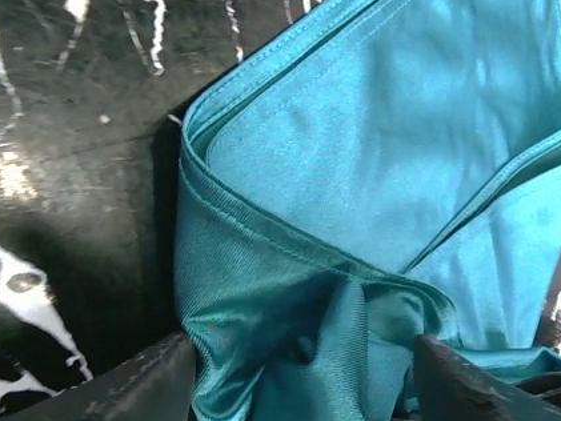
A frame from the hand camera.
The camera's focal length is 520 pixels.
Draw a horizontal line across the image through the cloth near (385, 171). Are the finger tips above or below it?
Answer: Below.
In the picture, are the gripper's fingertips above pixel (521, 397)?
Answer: Yep.
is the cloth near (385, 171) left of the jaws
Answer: Nope.
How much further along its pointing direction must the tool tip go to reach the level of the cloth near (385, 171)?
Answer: 2.9 inches.
